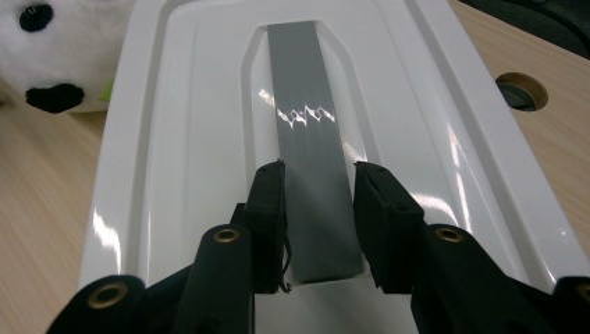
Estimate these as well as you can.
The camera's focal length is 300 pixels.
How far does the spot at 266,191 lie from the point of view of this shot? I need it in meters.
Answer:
0.088
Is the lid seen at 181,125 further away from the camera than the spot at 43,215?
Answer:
no
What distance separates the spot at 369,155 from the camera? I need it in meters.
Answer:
0.168
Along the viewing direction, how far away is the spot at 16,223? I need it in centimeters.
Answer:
25.6
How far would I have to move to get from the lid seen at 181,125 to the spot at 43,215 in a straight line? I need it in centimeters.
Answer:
17.8
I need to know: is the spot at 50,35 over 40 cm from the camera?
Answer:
no
